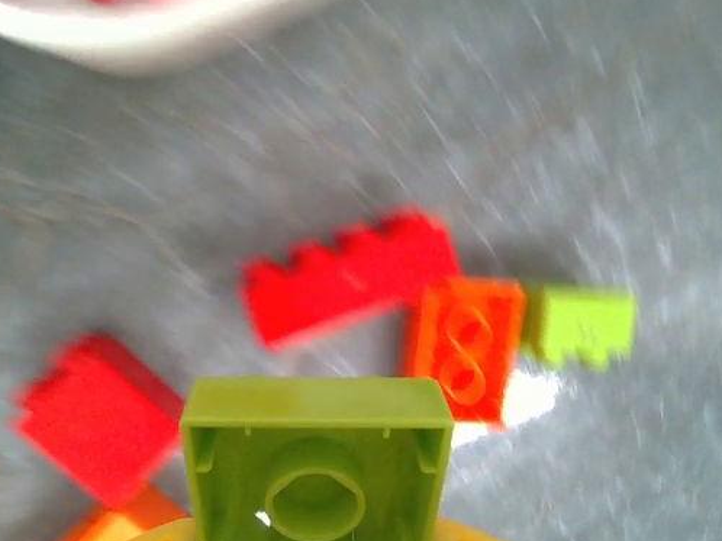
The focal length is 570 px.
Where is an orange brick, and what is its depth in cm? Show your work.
Position in the image: (464, 331)
Edges: (406, 339), (515, 355)
Span in pixels = √((515 - 406)² + (355 - 339)²) = 110 px
Actual span ≈ 3.6 cm
Distance = focal length × actual span / span in pixels = 570 × 3.6 / 110 = 18.7 cm
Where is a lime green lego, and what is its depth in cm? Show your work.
Position in the image: (316, 473)
Edges: (197, 532), (432, 532)
Span in pixels = 432 - 197 = 235 px
Actual span ≈ 3.0 cm
Distance = focal length × actual span / span in pixels = 570 × 3.0 / 235 = 7.3 cm
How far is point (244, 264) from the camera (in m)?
0.192
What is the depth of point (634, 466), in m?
0.227
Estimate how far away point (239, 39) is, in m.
0.180
